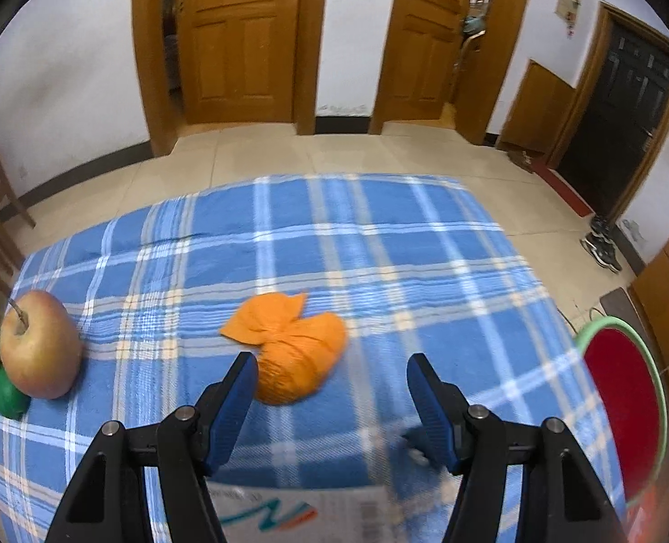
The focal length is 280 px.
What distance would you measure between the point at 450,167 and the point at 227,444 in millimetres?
1739

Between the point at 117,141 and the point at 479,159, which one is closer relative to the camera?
the point at 117,141

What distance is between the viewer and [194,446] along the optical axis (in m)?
0.059

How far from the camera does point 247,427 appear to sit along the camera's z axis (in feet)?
0.410

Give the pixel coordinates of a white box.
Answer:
(293, 525)

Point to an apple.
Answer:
(38, 343)

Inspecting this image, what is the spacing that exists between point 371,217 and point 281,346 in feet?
0.468

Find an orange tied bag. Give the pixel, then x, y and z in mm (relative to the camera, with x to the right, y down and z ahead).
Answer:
(293, 348), at (-20, 38, 133)

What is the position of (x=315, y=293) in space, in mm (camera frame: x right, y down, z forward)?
(-12, 15, 181)

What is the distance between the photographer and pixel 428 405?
3.32 inches

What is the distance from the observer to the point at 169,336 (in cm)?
15.1

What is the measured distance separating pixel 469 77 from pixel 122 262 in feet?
8.159

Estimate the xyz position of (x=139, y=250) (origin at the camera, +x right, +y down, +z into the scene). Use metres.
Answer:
(-0.161, -0.019, 0.190)

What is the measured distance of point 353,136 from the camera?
158.9 centimetres

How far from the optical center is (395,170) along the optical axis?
137.3cm

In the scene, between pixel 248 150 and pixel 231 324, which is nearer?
pixel 231 324

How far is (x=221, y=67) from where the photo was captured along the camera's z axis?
1.309 meters

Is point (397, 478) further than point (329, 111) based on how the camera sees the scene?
No

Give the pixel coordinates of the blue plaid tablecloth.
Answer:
[384, 266]

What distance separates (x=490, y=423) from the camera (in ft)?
0.211

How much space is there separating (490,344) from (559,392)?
7.7cm
